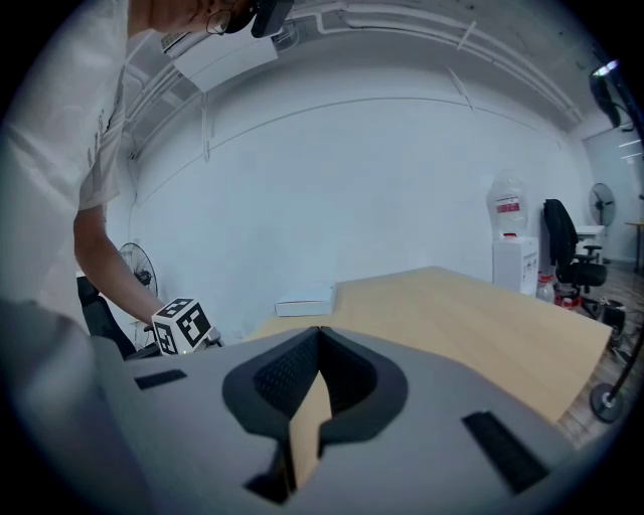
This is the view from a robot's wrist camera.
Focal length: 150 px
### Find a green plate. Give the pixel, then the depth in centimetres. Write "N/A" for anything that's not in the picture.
N/A

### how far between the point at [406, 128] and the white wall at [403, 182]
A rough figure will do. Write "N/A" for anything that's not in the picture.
about 48 cm

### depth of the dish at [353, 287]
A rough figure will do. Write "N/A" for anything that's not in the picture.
N/A

